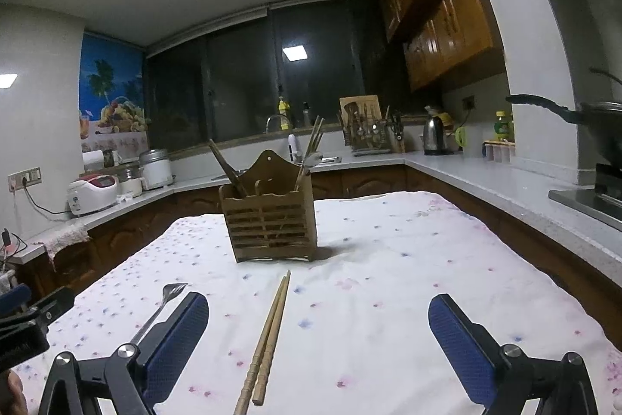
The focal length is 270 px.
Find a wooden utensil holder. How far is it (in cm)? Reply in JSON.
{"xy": [273, 222], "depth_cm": 38.6}
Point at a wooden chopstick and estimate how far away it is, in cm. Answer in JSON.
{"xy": [262, 382], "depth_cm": 17.9}
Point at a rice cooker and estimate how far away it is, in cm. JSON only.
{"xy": [156, 172], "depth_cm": 180.7}
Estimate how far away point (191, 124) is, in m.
2.22
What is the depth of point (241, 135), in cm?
220.6
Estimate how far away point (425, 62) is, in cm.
141.2
